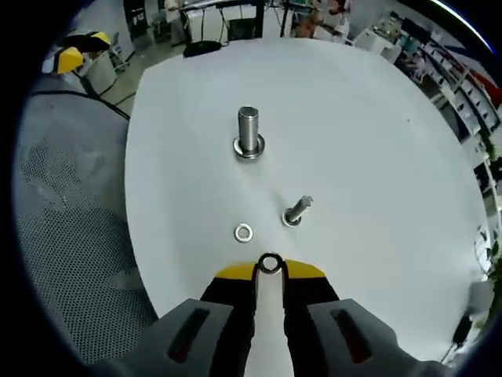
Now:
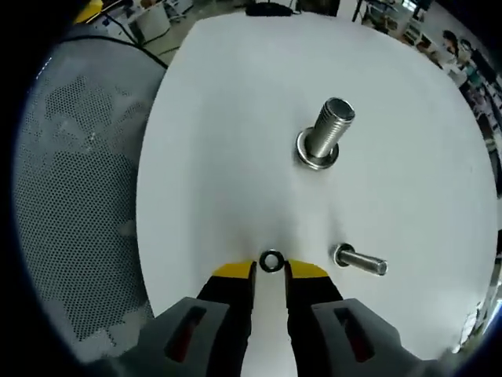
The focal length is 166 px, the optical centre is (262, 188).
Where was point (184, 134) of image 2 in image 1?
[155, 164]
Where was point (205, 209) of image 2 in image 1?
[181, 211]
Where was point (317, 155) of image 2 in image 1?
[249, 149]
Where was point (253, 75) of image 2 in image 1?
[196, 110]
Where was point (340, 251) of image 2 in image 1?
[287, 214]
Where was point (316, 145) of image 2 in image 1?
[246, 141]
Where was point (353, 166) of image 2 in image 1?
[283, 151]
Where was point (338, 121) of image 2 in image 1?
[249, 118]
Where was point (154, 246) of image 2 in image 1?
[147, 254]
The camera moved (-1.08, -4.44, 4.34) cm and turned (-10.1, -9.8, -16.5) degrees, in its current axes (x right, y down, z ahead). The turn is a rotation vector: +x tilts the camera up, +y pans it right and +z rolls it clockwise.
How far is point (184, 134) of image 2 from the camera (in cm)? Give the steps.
Same point in image 1: (155, 164)
Lens distortion: too large to triangulate
Estimated depth ≈ 15.1 cm
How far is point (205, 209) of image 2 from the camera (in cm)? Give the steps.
Same point in image 1: (181, 211)
Lens distortion: too large to triangulate
Estimated depth ≈ 13.4 cm
